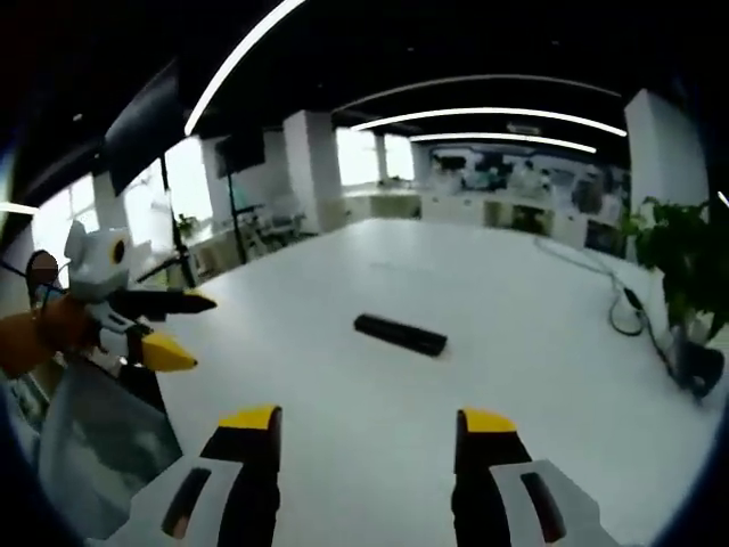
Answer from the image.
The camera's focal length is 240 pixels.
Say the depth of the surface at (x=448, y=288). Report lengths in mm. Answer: 491 mm
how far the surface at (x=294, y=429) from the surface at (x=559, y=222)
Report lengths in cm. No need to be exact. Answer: 301 cm
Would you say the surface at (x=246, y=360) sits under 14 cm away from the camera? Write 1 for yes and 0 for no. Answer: 0
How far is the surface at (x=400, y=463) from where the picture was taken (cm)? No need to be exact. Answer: 19 cm
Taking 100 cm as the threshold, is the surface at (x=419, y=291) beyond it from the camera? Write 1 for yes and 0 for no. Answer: 0
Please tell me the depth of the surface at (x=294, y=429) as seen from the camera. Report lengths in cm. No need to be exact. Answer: 23 cm
